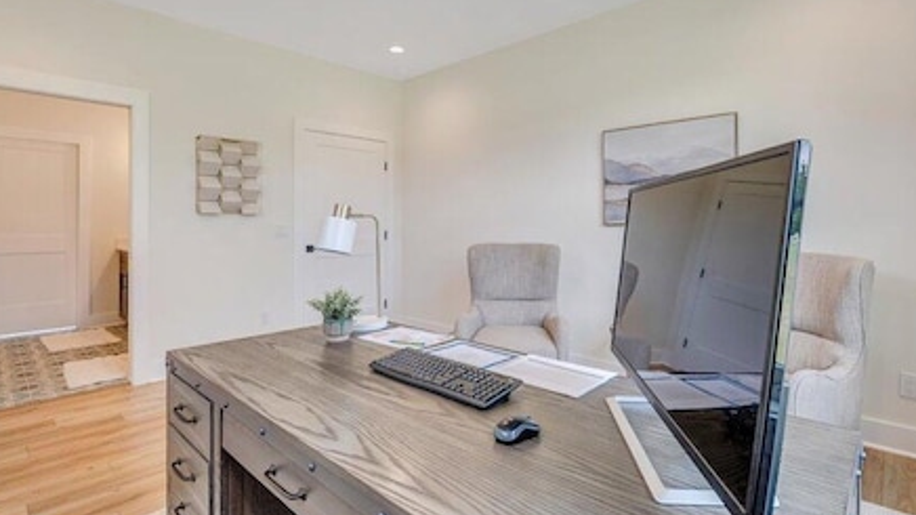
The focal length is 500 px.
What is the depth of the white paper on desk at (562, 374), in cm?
128.4
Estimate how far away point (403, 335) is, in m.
1.691
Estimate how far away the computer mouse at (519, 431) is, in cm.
89.7
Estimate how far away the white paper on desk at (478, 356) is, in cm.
147.8
